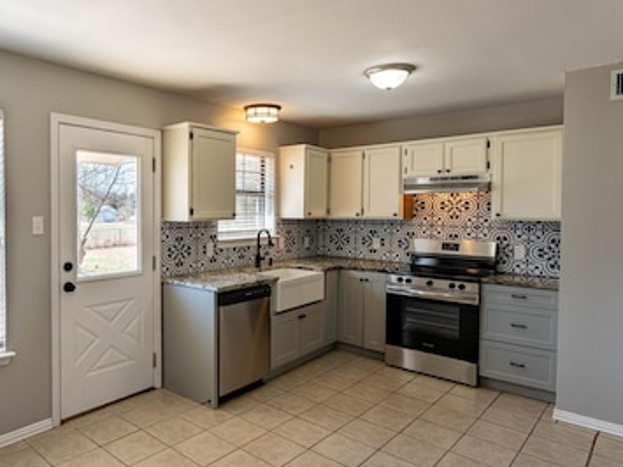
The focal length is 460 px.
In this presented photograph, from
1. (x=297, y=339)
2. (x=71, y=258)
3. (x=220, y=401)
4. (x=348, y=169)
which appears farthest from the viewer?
(x=348, y=169)

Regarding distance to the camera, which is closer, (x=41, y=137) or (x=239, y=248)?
(x=41, y=137)

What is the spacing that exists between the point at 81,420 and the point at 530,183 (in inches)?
159

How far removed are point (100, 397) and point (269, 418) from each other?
1.25 meters

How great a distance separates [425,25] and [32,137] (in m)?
2.42

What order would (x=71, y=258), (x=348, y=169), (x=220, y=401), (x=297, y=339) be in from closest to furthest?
1. (x=71, y=258)
2. (x=220, y=401)
3. (x=297, y=339)
4. (x=348, y=169)

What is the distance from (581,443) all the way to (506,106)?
287 centimetres

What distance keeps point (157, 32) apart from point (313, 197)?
2849 mm

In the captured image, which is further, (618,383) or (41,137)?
(618,383)

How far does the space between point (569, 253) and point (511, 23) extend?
5.64 ft

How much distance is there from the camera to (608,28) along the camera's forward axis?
282 centimetres

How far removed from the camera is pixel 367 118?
5.16 m

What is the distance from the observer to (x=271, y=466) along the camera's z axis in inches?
106

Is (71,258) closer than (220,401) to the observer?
Yes

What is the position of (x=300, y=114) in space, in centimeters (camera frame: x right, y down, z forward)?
(-15, -124, 480)

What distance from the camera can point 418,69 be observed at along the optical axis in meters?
3.38

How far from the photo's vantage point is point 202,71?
10.3ft

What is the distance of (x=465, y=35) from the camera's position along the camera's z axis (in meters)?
2.80

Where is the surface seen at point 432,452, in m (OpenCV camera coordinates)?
(0.69, 1.33, 3.05)

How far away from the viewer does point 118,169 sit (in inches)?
128

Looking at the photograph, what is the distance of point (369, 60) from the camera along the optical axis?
10.3 feet

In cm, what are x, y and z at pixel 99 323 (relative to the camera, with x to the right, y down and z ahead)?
(-157, 67, 314)

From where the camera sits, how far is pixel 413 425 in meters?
3.39
